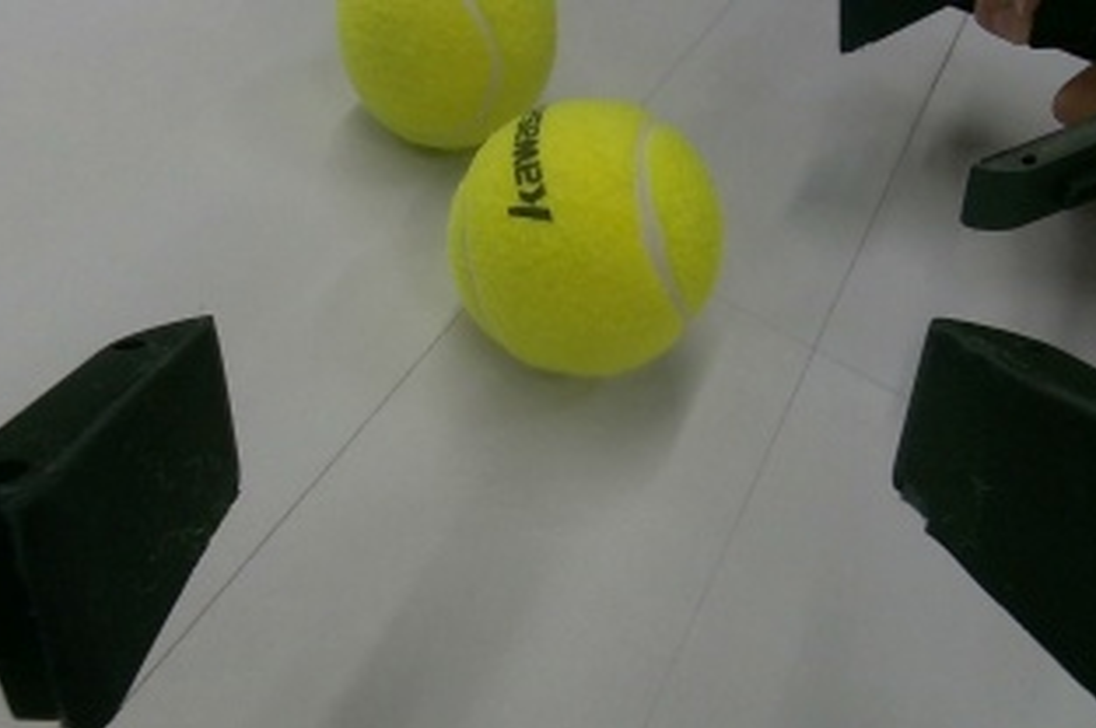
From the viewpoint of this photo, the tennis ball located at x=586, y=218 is 15.7 cm away.
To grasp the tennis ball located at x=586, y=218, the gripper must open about 6.2 cm.
